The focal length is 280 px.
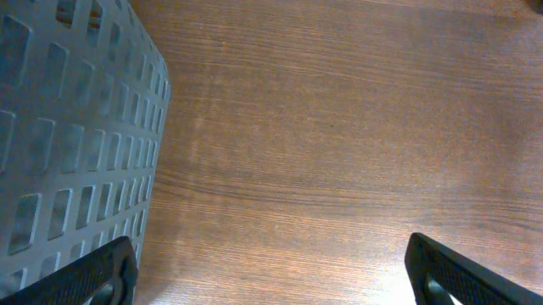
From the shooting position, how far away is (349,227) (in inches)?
13.35

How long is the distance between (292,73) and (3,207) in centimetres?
29.7

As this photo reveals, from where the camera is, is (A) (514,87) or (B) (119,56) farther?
(A) (514,87)

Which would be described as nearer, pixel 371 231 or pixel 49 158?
pixel 49 158

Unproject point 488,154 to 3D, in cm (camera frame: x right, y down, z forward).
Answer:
(27.1, 0.2, 34.3)

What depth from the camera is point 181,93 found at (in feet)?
1.144

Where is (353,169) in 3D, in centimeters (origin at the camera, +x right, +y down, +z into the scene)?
(10.0, 2.1, 34.3)

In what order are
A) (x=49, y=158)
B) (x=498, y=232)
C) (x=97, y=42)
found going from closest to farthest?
(x=49, y=158) → (x=97, y=42) → (x=498, y=232)

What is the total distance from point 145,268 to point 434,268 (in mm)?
347

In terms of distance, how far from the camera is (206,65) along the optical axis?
0.351 meters

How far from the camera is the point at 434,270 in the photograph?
0.256 feet

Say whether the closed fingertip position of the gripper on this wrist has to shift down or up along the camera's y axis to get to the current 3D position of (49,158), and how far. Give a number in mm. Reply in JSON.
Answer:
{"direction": "up", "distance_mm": 31}

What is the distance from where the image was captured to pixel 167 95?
33.9 centimetres

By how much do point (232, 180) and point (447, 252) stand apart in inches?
11.10

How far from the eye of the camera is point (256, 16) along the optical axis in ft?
1.164

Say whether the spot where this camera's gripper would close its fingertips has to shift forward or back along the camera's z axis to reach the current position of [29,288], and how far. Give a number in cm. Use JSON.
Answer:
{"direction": "back", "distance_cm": 3.3}

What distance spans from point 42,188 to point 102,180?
0.204 feet

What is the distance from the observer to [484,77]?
0.349m

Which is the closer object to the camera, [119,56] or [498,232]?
[119,56]

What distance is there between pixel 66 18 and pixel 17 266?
5.37 inches

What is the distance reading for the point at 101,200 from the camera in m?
0.219

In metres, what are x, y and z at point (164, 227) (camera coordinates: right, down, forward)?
(-0.135, 0.092, 0.340)

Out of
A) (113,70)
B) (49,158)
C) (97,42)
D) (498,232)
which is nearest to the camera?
(49,158)

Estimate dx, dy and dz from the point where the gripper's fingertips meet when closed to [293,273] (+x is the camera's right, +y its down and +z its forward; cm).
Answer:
(2.7, 11.3, 24.1)

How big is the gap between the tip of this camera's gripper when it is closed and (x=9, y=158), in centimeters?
13.2

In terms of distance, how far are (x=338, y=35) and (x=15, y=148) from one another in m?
0.339

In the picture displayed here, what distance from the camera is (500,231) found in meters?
0.338
